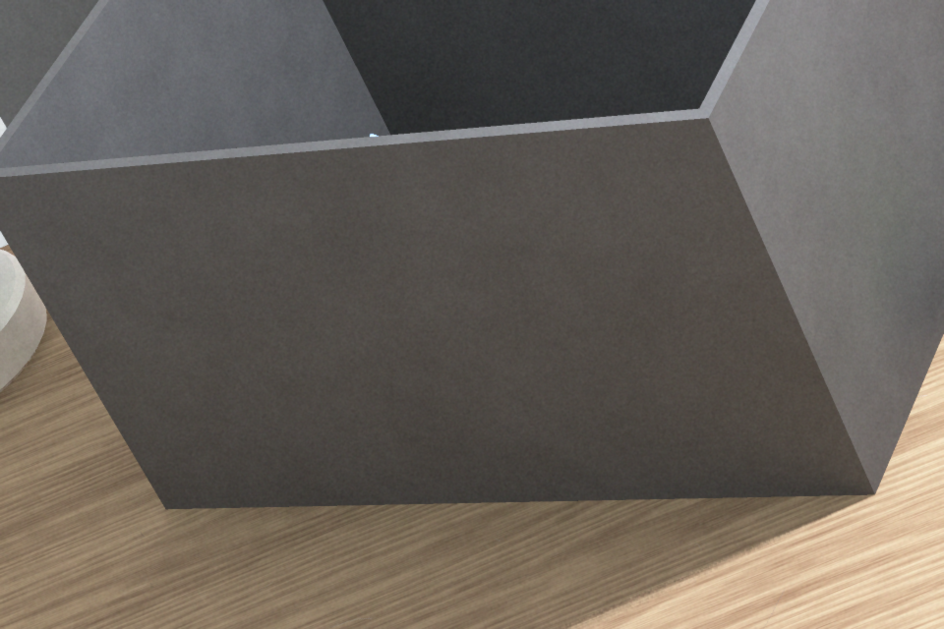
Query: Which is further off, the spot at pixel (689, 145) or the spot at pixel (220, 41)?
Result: Probably the spot at pixel (220, 41).
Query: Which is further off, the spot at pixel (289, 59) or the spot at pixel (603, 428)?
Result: Probably the spot at pixel (289, 59).
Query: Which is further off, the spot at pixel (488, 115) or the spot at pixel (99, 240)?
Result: Probably the spot at pixel (488, 115).
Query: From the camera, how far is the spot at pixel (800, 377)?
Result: 1.60 meters.
